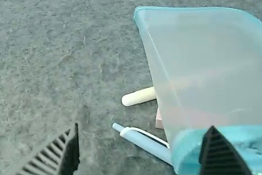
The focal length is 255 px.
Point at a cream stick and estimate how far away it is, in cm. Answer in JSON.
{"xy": [139, 97], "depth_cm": 22.9}
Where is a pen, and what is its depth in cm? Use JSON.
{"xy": [150, 142], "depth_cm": 20.2}
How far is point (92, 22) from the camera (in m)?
0.303
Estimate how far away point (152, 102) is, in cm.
23.1
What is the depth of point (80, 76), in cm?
25.7
